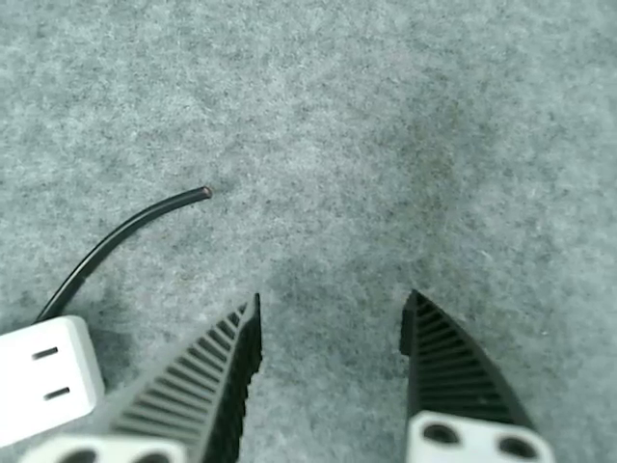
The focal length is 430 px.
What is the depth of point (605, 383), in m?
0.141
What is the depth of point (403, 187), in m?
0.147
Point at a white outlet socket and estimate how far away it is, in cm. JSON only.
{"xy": [43, 381], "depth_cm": 11.3}
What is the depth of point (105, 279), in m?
0.138
